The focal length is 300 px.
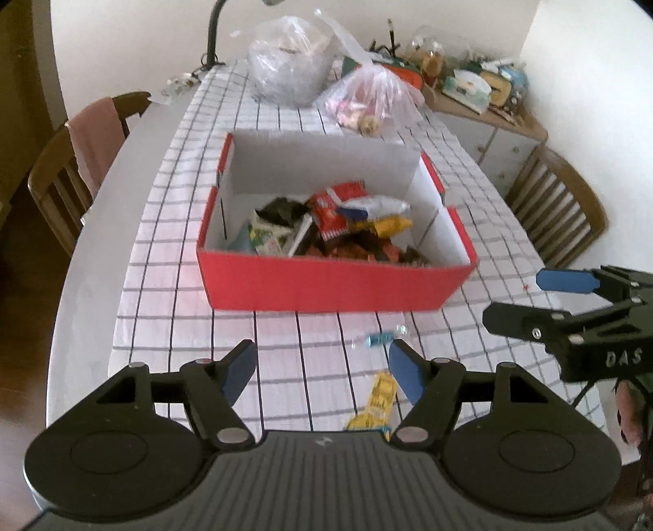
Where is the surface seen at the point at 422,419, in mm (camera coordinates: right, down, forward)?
(24, 35, 65)

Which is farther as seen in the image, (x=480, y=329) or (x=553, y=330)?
(x=480, y=329)

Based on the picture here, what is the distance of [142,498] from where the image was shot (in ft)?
0.116

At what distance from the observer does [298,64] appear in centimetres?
55.4

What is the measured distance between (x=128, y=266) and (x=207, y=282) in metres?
0.149

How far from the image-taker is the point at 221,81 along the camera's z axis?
2.178 ft

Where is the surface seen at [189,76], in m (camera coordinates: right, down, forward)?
(-0.385, -0.563, 0.690)

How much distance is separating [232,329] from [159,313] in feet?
0.287

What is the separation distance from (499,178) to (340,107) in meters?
0.801

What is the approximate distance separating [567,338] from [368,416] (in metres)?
0.209

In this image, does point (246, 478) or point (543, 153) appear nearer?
point (246, 478)

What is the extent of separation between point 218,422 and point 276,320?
0.266 meters

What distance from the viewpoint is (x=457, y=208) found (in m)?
0.498

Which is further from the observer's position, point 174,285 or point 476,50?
point 476,50

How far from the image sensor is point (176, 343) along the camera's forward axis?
28.9 cm

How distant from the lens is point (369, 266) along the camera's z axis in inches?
10.21

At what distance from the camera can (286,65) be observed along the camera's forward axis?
553 mm

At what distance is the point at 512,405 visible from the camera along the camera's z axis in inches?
2.49

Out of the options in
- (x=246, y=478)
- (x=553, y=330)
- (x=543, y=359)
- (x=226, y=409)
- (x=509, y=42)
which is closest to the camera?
(x=246, y=478)

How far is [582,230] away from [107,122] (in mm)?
1466

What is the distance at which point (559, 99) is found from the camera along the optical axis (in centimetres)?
77.3

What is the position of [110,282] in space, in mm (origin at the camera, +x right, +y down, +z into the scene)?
(-265, 14, 314)

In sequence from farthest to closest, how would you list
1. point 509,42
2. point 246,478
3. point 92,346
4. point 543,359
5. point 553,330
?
1. point 509,42
2. point 543,359
3. point 92,346
4. point 553,330
5. point 246,478
